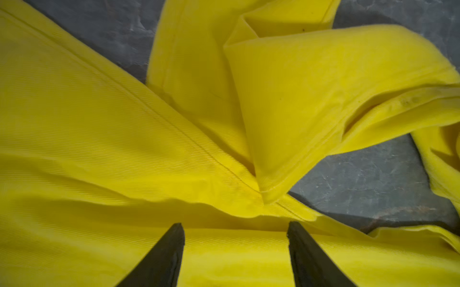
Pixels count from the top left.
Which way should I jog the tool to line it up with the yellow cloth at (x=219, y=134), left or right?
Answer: Left.
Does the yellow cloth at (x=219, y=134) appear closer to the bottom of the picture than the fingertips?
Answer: No.
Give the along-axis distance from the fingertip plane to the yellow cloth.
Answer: Approx. 7.0 centimeters.
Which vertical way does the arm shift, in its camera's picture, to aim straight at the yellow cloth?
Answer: Up.
